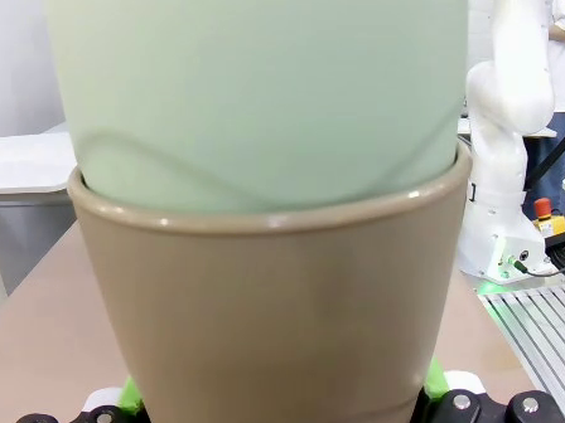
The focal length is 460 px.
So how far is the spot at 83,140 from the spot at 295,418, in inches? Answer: About 2.4in
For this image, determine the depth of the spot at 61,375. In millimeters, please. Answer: About 402mm
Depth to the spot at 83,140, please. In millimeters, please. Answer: About 67mm
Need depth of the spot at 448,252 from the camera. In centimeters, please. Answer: About 7.8cm
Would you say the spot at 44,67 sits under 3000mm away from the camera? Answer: Yes
